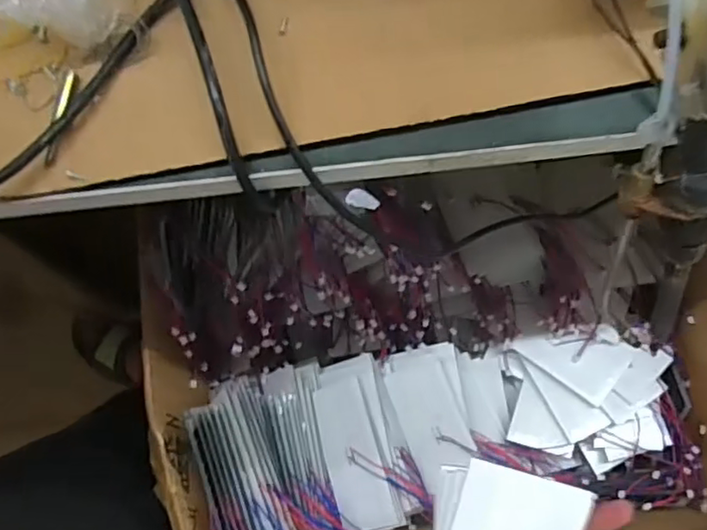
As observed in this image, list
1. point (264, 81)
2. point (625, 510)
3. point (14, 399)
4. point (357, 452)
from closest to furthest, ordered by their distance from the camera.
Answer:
point (264, 81)
point (625, 510)
point (357, 452)
point (14, 399)

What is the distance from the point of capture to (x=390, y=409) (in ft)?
1.899

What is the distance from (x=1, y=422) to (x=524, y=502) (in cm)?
109.9

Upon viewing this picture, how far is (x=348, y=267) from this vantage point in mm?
544

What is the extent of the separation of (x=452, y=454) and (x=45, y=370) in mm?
906

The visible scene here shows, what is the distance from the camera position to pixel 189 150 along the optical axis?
0.286 metres

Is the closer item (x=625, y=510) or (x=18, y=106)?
(x=18, y=106)

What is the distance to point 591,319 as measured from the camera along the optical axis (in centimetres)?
57.6

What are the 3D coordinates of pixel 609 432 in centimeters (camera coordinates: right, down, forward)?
(25.5, 16.8, 56.9)

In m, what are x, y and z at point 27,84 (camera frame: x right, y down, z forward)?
(-0.143, -0.076, 0.299)

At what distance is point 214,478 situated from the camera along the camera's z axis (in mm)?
510

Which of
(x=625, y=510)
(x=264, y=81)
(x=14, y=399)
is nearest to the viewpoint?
(x=264, y=81)

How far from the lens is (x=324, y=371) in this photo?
61.0 centimetres

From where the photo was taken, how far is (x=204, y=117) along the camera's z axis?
11.26 inches

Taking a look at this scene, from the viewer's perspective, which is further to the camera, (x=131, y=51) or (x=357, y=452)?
(x=357, y=452)

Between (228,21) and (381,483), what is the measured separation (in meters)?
0.394

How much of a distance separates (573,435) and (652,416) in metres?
0.081

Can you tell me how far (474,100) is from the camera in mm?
283

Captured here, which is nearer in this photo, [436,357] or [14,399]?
[436,357]

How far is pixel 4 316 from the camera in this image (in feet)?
3.618

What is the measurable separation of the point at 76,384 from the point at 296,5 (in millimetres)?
1104

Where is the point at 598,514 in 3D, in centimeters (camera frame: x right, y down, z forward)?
(14.8, 15.1, 33.7)

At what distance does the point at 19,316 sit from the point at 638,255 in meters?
1.020
